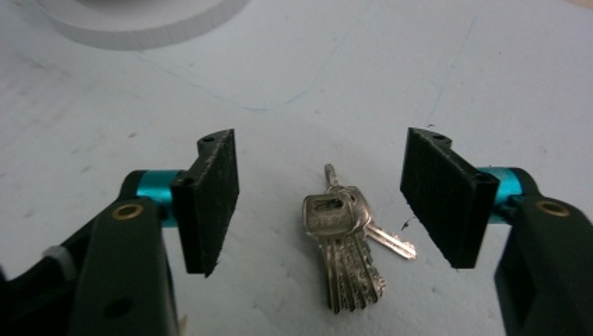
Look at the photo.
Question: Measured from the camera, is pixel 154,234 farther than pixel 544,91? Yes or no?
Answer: no

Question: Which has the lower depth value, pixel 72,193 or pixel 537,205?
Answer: pixel 537,205

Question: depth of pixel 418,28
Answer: 21.1cm

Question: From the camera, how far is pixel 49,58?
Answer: 19.6cm

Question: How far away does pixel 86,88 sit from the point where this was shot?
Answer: 18.5cm

